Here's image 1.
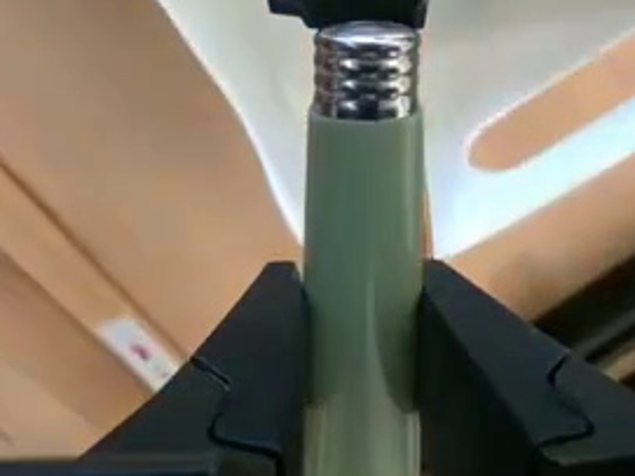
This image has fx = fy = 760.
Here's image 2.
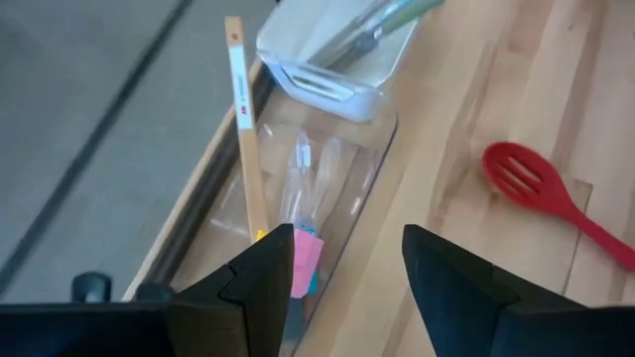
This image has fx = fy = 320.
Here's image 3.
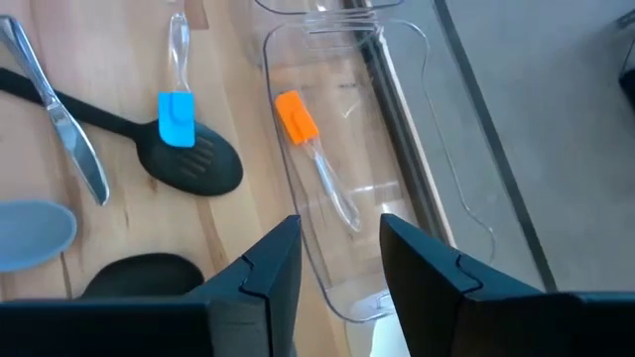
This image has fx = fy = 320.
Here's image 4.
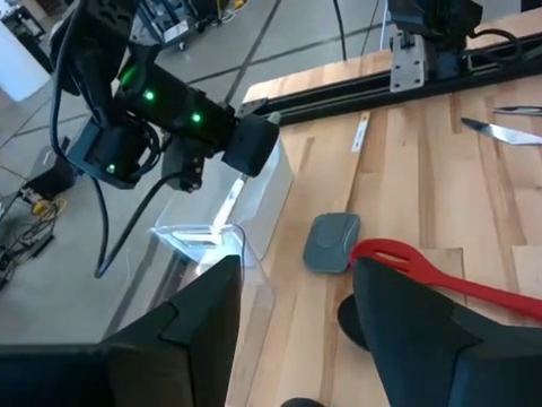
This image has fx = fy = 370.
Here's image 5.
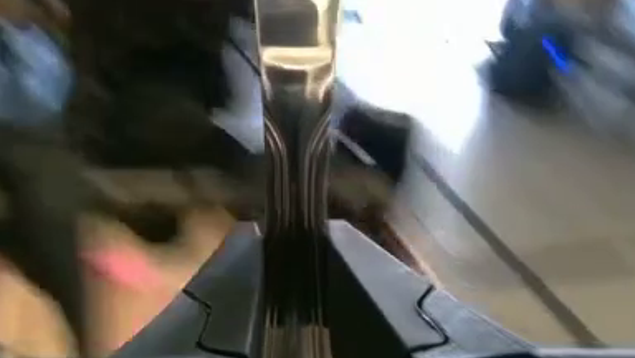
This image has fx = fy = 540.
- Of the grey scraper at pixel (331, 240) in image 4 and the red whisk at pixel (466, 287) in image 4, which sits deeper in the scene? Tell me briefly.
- Probably the grey scraper.
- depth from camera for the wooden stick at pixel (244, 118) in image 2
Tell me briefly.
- Depth: 29.1cm.
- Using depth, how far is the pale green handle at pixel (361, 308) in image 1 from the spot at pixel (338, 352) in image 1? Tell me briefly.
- The distance is about 0.6cm.
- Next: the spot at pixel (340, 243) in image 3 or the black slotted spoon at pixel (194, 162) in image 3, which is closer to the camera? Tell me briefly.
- Going with the black slotted spoon at pixel (194, 162) in image 3.
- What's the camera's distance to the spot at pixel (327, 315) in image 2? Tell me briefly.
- Close to 31.6cm.
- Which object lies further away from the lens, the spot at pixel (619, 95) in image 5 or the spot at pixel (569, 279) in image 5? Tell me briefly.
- I'd go with the spot at pixel (619, 95) in image 5.
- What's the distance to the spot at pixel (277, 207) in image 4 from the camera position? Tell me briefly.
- That's 51.9cm.
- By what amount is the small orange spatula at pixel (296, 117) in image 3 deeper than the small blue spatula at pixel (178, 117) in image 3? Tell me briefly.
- 6.2cm.
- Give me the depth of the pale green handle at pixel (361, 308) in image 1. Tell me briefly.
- Somewhere near 9.1cm.
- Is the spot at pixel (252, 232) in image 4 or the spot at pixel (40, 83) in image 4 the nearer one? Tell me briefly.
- The spot at pixel (252, 232) in image 4.
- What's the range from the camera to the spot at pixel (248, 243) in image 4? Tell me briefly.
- The camera is 45.3cm from the spot at pixel (248, 243) in image 4.
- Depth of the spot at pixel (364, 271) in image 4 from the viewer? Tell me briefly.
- It's 9.7cm away.
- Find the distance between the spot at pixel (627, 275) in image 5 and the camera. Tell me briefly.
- Maybe 228.9cm.
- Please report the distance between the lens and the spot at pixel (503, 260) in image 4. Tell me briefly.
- Approximately 35.7cm.
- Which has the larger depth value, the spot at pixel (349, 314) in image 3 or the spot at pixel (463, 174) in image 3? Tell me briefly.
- It's the spot at pixel (463, 174) in image 3.
